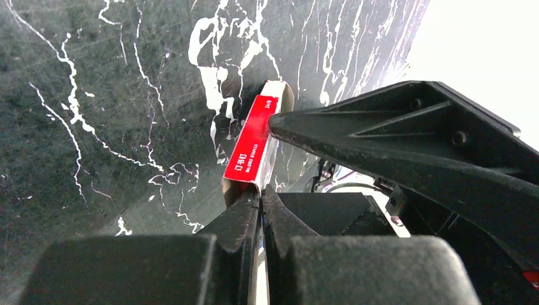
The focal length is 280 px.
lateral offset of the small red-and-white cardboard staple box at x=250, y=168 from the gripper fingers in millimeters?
From here, 4 mm left.
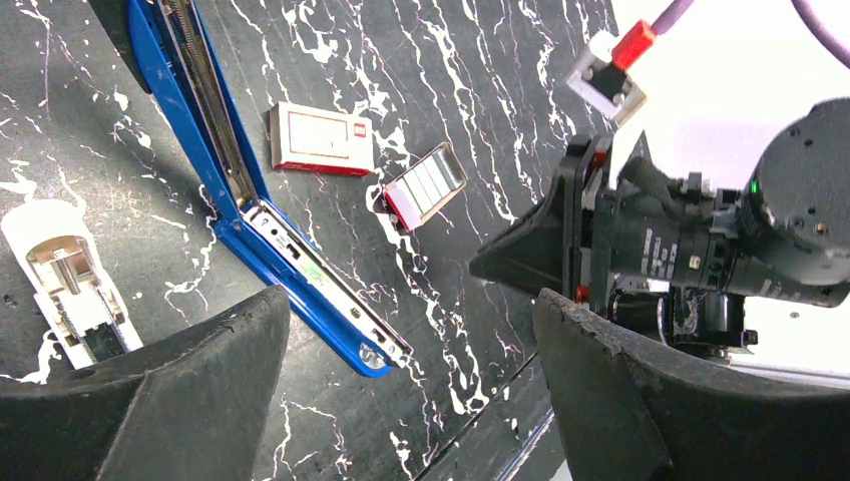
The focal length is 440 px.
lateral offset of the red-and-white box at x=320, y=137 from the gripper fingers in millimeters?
From here, 60 mm left.
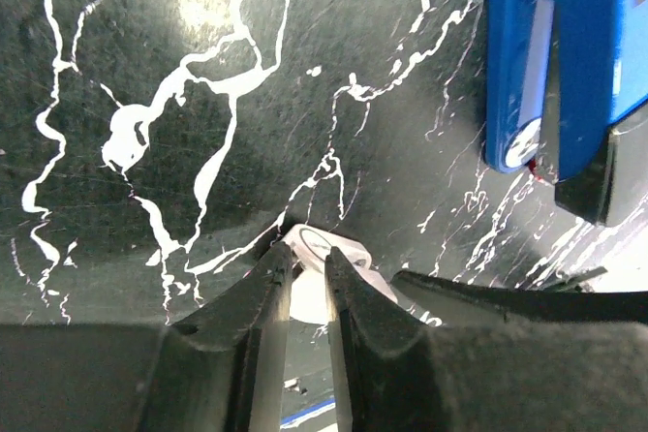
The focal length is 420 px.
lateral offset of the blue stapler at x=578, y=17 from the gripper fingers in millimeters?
From here, 81 mm right.
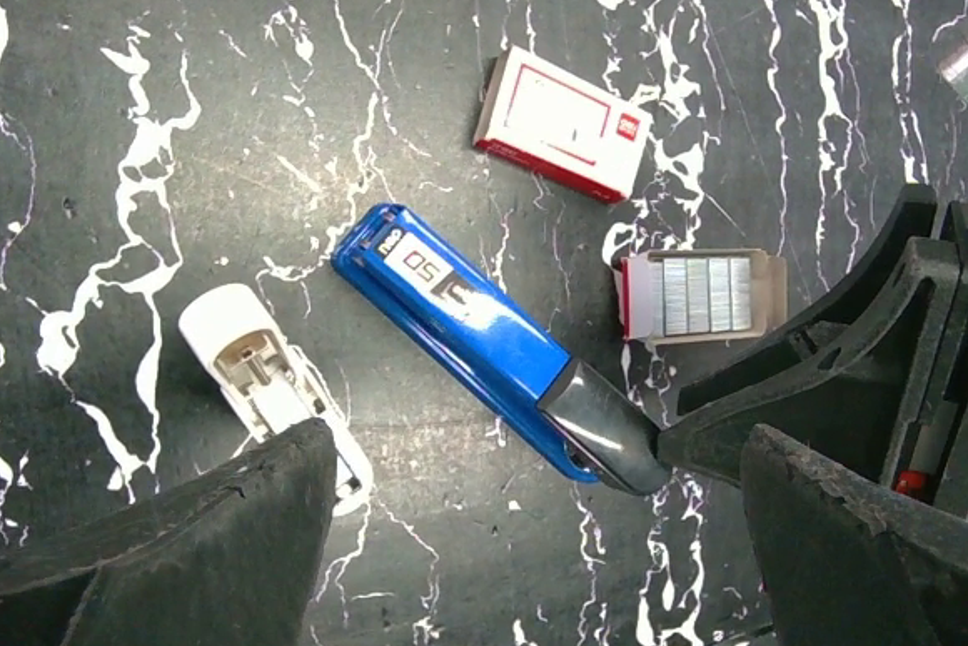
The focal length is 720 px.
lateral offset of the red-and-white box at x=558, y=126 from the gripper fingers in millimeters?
From here, 7 mm right.
